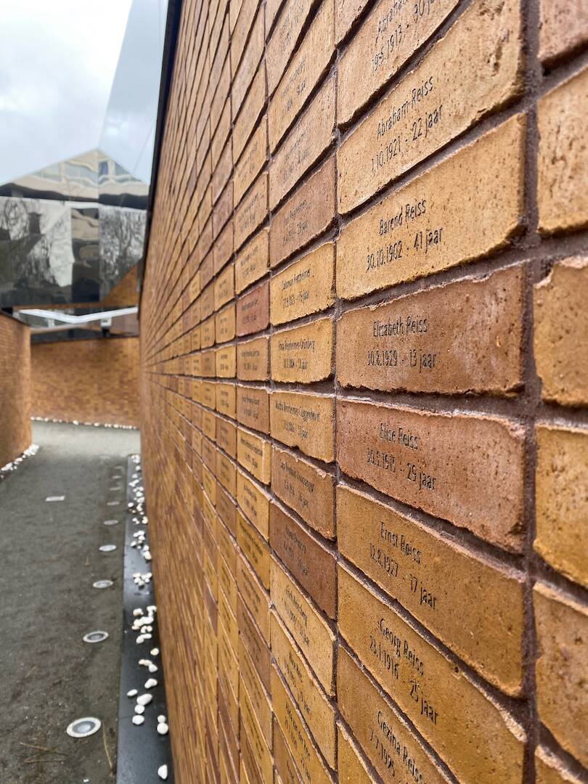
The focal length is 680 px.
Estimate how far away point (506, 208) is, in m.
0.342
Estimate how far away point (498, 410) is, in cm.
34.4
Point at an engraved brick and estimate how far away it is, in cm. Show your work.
Pixel: (432, 589)
Endpoints: (338, 499), (521, 659)
Span in the image = sqrt((521 - 338)^2 + (659 - 499)^2) = 243 px
True span ≈ 12.5 cm
Distance = focal length * true span / span in the image = 680 * 12.5 / 243 = 35.0 cm
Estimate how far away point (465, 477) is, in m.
0.348
